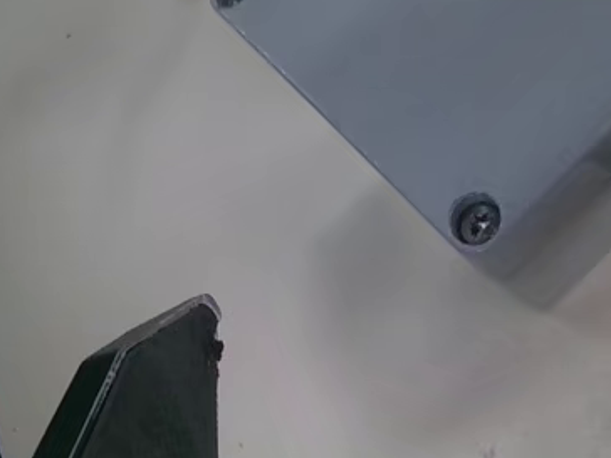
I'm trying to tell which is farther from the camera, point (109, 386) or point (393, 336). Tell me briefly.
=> Point (393, 336) is more distant.
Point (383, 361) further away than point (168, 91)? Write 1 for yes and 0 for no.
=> 0
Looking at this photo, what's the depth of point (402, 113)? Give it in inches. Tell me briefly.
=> That's 3.8 inches.
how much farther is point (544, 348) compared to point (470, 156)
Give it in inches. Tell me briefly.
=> Around 1.3 inches, I think.
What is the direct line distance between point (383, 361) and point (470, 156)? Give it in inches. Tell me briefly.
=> My estimate is 2.3 inches.
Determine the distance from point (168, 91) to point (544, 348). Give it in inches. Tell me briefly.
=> approx 4.6 inches
